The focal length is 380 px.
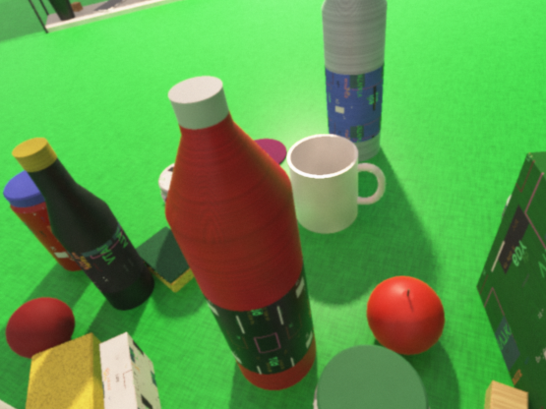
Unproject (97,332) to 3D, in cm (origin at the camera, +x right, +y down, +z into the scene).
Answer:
(-21.2, 15.5, 47.3)

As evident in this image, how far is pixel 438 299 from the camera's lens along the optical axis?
1.216ft

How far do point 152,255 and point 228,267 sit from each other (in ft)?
0.979

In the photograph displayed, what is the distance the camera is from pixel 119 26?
53.82 inches

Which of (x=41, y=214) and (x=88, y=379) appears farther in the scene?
(x=41, y=214)

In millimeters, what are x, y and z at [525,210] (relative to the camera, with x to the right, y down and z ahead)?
(213, 5, 312)

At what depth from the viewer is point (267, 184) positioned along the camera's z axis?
23.6 cm

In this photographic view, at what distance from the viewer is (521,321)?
33.2 cm

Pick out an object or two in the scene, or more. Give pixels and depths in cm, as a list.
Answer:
- mug [333,192]: 47.7 cm
- box [130,390]: 34.1 cm
- ball [39,326]: 42.2 cm
- sponge [165,259]: 50.7 cm

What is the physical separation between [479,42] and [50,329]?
3.311 ft

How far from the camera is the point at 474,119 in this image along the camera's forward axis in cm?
67.0

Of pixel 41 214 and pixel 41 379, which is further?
pixel 41 214

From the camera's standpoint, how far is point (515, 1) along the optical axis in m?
1.034

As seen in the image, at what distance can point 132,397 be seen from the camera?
33.6 cm

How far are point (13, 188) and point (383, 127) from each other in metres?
0.574

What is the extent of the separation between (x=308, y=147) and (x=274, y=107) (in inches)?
11.78

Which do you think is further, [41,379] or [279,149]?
[279,149]

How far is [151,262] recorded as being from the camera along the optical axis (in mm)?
505
